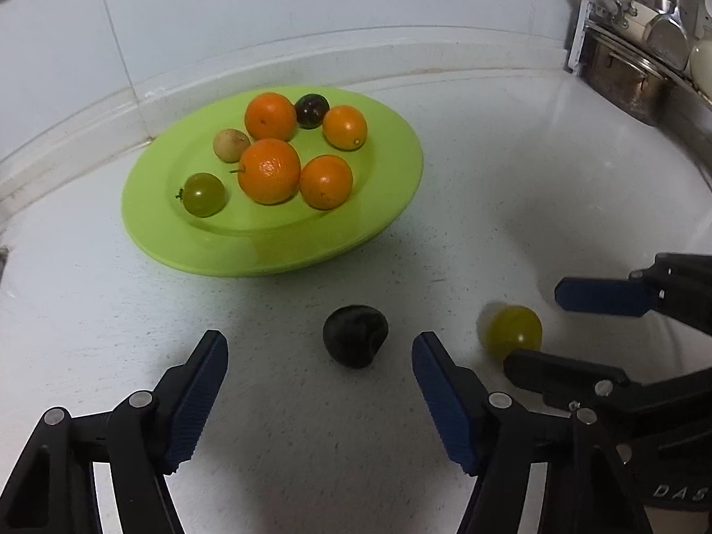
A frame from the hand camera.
With scissors working down from the picture's top, which of the dark fruit at [356, 331] or the green fruit at [203, 192] do they reach first?

the green fruit

If you nudge a selection box from the green fruit at [203, 192] to the dark fruit at [356, 331] on this image using arrow keys, do you press left or right?

right

In image coordinates where x increases rightward, what sign, positive or negative, does the horizontal displacement from the dark fruit at [356, 331] to the green fruit at [203, 192] have?

negative

